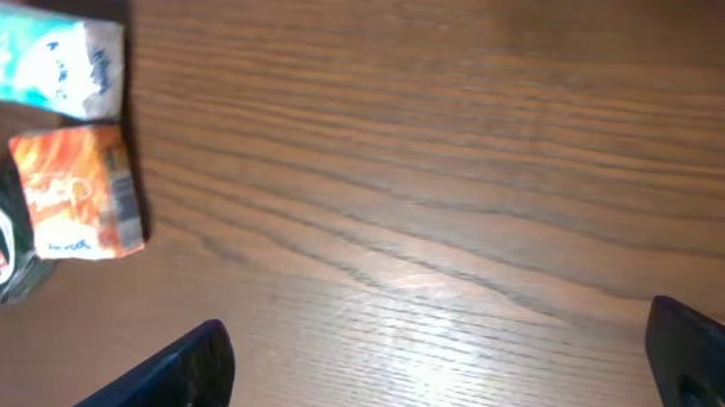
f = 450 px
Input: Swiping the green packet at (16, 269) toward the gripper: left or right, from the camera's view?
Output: right
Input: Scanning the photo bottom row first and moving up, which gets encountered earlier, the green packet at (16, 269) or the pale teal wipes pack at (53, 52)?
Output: the green packet
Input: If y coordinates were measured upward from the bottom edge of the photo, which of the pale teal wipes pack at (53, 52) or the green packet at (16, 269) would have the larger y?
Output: the pale teal wipes pack
